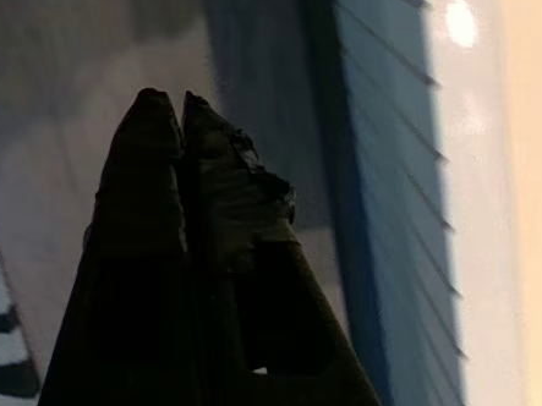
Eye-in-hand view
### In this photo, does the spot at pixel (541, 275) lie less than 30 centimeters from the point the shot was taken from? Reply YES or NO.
NO

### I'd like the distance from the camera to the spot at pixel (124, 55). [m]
0.622 meters

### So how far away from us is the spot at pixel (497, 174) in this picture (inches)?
8.7 inches

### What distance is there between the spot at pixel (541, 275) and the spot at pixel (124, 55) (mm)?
365 millimeters

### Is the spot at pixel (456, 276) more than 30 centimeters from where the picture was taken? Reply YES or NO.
NO

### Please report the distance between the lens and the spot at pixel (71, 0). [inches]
23.7 inches

